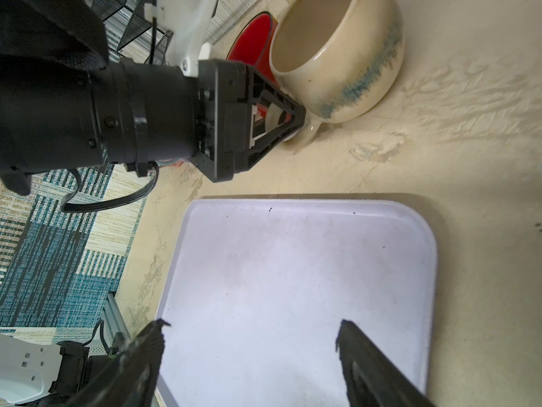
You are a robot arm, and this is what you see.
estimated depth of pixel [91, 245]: 25.9 in
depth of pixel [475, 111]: 6.8 in
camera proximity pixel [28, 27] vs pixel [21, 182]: Pixel [28, 27]
